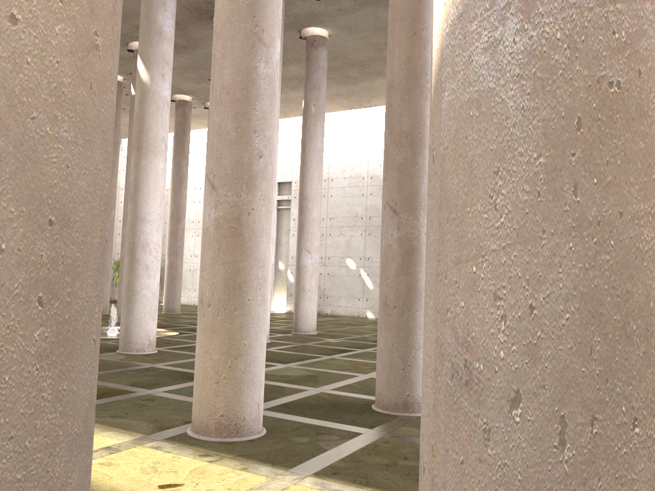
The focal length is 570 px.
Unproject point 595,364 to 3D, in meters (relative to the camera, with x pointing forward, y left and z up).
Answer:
(1.49, -0.70, -0.31)

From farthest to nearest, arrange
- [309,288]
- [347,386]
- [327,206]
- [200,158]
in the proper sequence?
[200,158], [327,206], [309,288], [347,386]

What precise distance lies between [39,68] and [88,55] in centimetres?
20

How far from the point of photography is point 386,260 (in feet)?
26.1

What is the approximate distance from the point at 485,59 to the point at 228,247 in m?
4.84

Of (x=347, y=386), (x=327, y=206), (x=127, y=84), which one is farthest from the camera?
(x=327, y=206)

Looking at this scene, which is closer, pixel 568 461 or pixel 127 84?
pixel 568 461

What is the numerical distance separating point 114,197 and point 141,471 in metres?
21.7

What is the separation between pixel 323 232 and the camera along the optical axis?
30.6 m

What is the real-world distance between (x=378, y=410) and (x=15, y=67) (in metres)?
6.86

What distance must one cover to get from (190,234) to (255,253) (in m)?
30.1

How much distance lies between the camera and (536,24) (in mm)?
1587

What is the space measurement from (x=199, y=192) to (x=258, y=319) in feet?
98.7

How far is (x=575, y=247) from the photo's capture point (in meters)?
1.51

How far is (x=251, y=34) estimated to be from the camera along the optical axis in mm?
6391

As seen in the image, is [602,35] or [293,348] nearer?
[602,35]

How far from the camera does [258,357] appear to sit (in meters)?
6.34

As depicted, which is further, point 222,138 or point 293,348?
point 293,348

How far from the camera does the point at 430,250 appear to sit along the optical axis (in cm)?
186

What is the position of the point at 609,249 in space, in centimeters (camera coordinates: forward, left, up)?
(151, -75, -1)

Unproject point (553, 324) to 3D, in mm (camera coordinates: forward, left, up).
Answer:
(1513, -603, -211)

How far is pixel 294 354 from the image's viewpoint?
13542 mm

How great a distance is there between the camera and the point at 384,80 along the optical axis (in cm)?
2437
